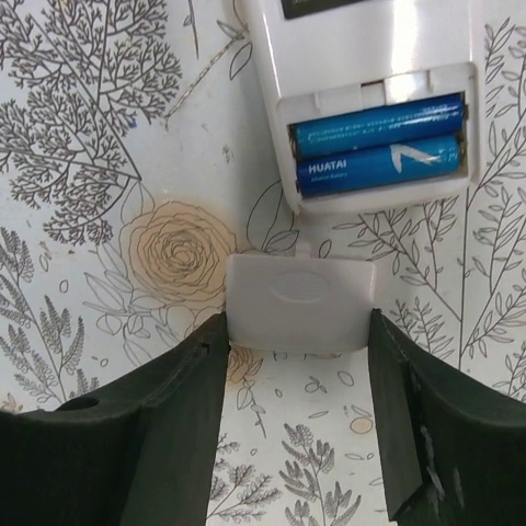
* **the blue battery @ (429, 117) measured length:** 4.3 centimetres.
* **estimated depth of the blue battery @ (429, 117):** 10.8 centimetres.
